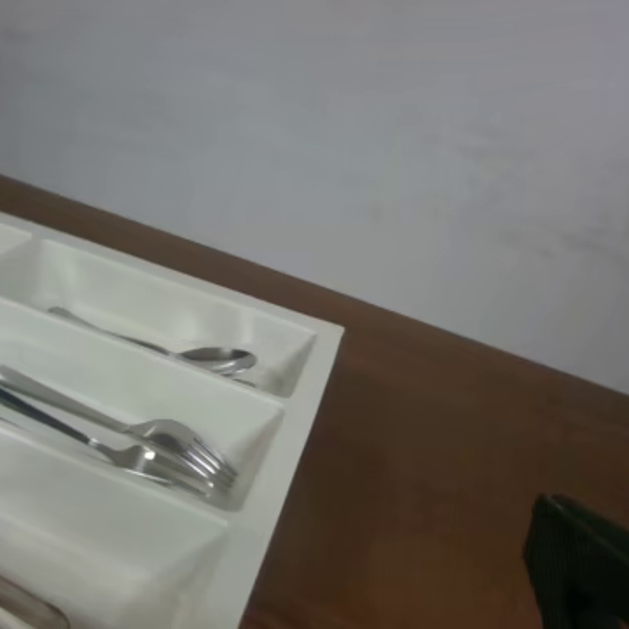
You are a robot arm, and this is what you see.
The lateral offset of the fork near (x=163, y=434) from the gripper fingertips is six centimetres to the left.
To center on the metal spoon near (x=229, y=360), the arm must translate left.
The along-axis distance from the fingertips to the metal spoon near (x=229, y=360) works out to thirty centimetres.
